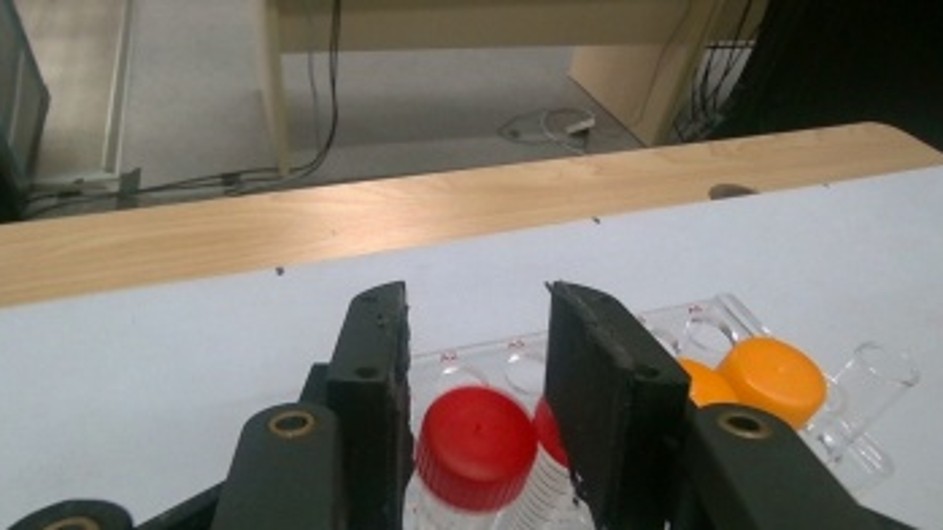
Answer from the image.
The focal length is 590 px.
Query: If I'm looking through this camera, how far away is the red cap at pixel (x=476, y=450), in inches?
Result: 3.4
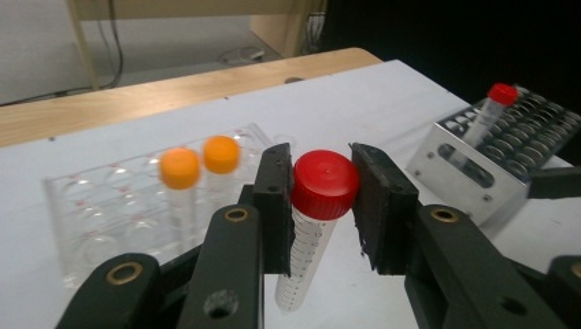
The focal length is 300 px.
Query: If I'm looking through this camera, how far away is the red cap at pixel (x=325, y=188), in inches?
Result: 3.6
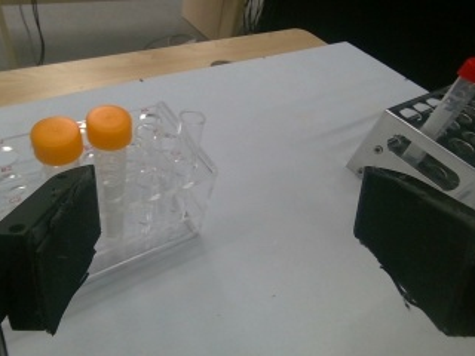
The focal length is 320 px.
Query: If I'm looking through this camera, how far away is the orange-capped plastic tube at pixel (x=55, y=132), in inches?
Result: 5.4
